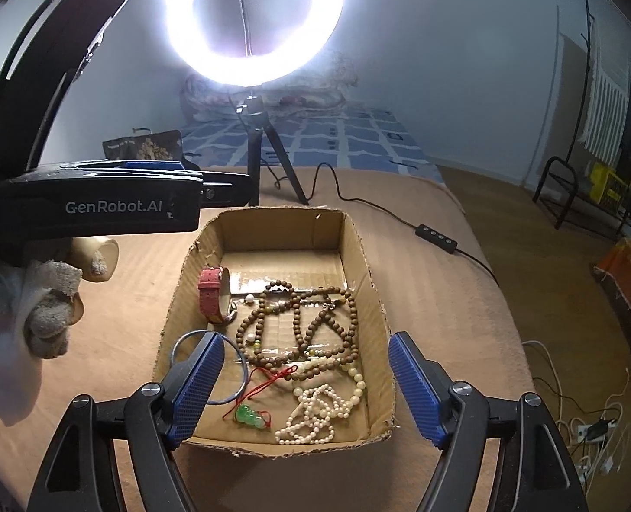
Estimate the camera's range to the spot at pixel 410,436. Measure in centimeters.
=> Close to 18.2 cm.
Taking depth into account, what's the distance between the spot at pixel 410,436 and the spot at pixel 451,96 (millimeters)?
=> approx 1741 mm
